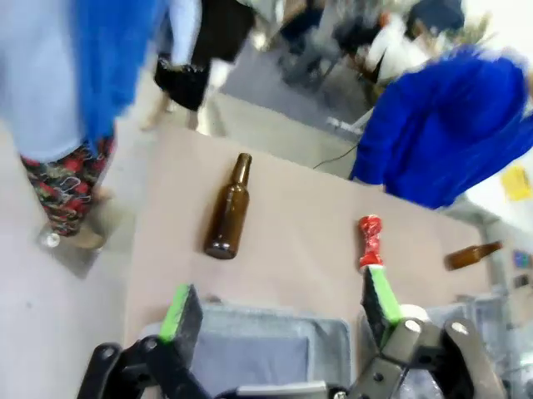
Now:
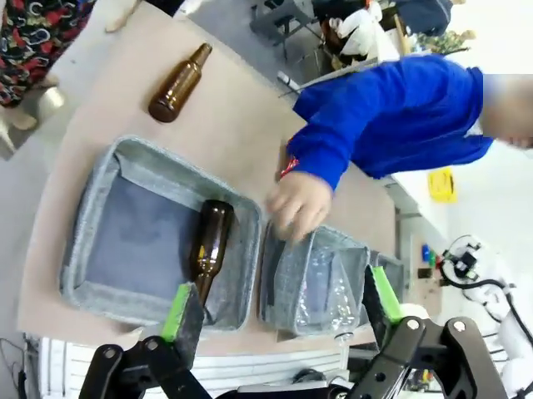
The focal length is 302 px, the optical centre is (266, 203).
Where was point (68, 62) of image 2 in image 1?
[115, 171]
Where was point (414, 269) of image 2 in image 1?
[510, 281]
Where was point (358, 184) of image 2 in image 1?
[440, 232]
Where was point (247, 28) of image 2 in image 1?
[281, 83]
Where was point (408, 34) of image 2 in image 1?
[434, 35]
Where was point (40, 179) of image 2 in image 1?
[119, 292]
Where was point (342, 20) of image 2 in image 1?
[370, 45]
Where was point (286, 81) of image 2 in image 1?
[337, 125]
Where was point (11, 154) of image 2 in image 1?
[84, 273]
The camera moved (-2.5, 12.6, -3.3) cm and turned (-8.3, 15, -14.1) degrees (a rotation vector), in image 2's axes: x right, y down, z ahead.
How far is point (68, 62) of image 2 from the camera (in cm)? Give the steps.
In image 1: (115, 171)
Lens distortion: too large to triangulate
Estimated depth ≈ 111.5 cm
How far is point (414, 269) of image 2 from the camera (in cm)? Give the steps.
In image 1: (510, 281)
Lens distortion: too large to triangulate
Estimated depth ≈ 211.1 cm
